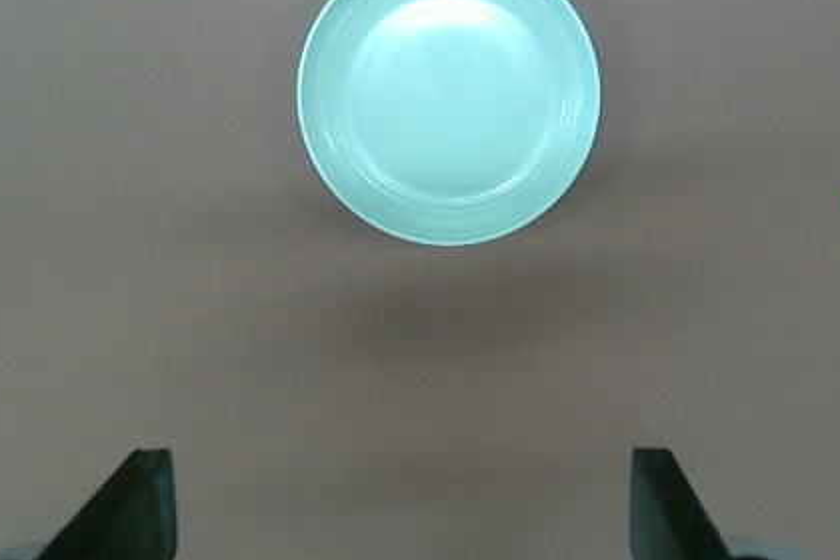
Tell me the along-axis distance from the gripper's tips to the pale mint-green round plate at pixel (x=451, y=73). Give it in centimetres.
36.5
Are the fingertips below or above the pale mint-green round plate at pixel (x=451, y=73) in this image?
below
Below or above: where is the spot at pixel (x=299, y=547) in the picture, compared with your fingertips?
below
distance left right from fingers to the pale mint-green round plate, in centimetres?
0.7 right
